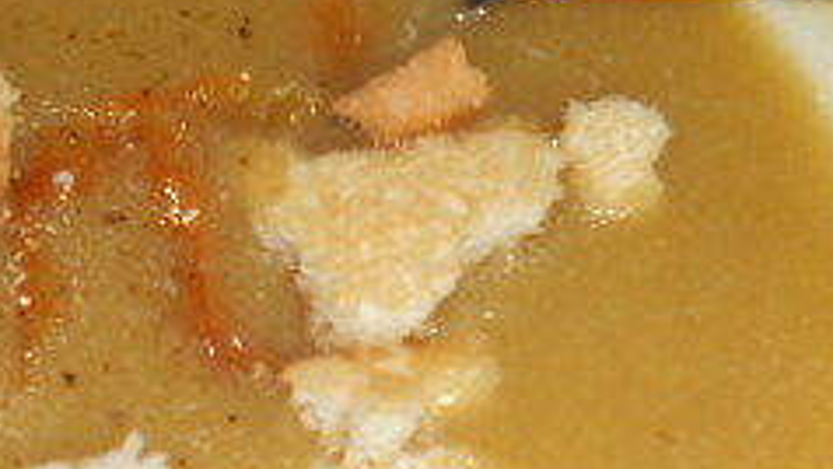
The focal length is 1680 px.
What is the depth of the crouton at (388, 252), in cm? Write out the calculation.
Opposite edges: (252, 226), (564, 190)
True span ≈ 3.9 cm
Span in pixels = √((564 - 252)² + (226 - 190)²) = 314 px
Depth = focal length × true span / span in pixels = 1680 × 3.9 / 314 = 20.9 cm
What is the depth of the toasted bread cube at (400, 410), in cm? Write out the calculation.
Opposite edges: (288, 400), (497, 373)
True span ≈ 2.5 cm
Span in pixels = √((497 - 288)² + (400 - 373)²) = 211 px
Depth = focal length × true span / span in pixels = 1680 × 2.5 / 211 = 19.9 cm
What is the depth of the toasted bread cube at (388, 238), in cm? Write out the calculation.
Opposite edges: (254, 228), (564, 184)
True span ≈ 3.9 cm
Span in pixels = √((564 - 254)² + (228 - 184)²) = 313 px
Depth = focal length × true span / span in pixels = 1680 × 3.9 / 313 = 20.9 cm
